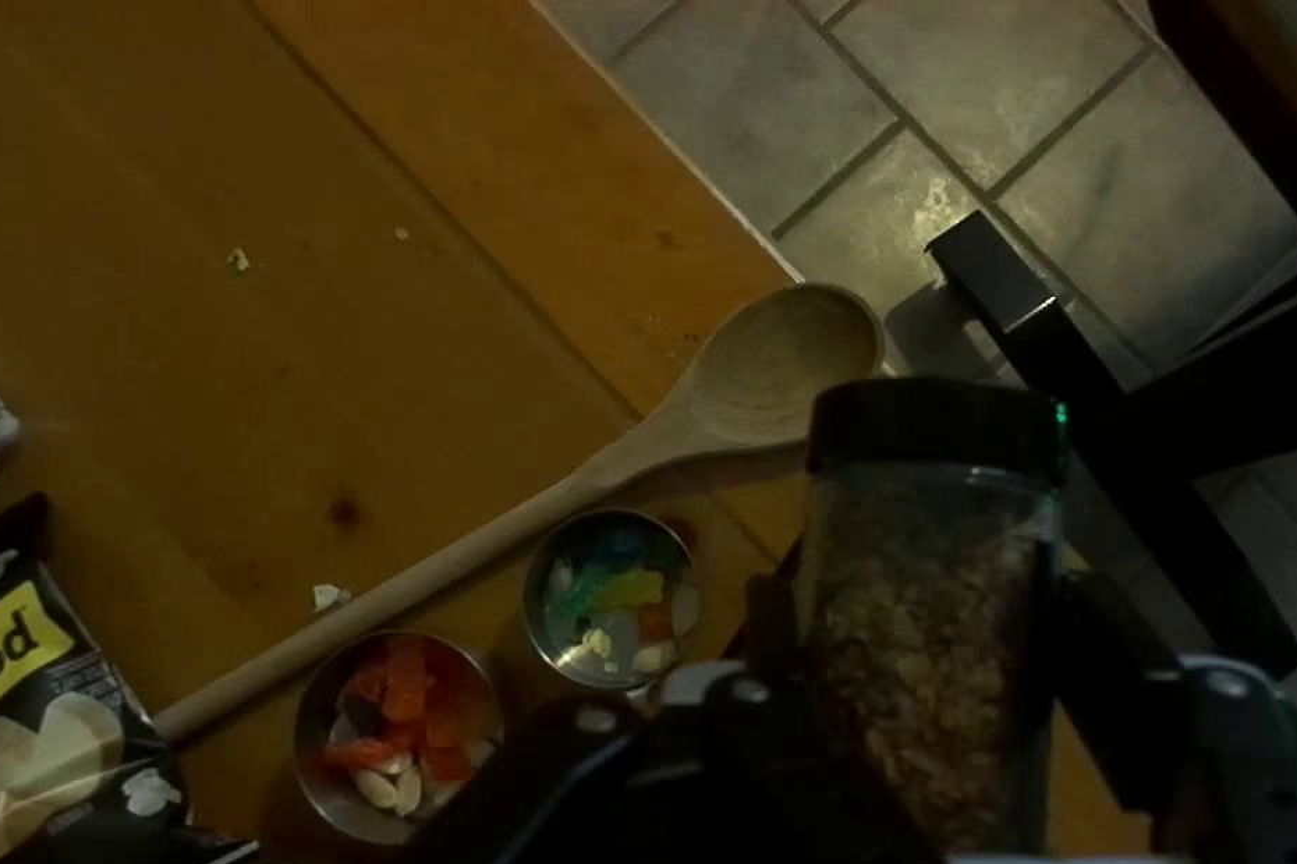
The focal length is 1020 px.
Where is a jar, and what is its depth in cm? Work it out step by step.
Pixel: (934, 450)
Endpoints: (795, 606), (1039, 621)
Size in the image = sqrt((1039 - 795)**2 + (621 - 606)**2) = 244 px
Actual size ~ 3.7 cm
Depth = focal length * actual size / size in the image = 1020 * 3.7 / 244 = 15.5 cm
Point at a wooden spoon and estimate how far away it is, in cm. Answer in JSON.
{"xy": [797, 343], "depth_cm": 38.0}
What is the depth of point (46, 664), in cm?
34.1
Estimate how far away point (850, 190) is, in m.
1.35
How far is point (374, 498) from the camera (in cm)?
38.0
